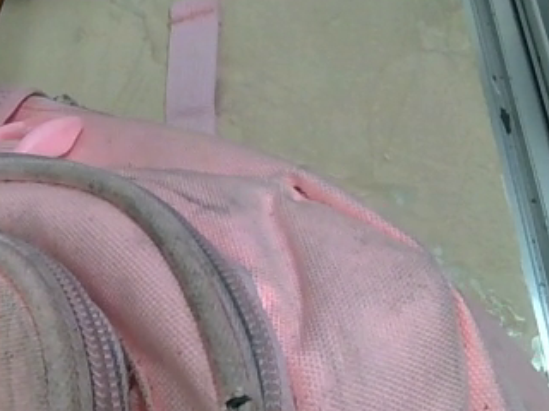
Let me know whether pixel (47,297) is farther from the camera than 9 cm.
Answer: Yes.
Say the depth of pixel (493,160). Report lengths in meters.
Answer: 0.281 m.
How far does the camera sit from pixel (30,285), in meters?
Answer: 0.137 m.
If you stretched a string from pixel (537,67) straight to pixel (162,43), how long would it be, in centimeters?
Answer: 18.0 cm.
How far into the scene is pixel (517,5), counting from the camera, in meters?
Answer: 0.320 m.
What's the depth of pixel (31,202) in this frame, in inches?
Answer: 6.2 in.
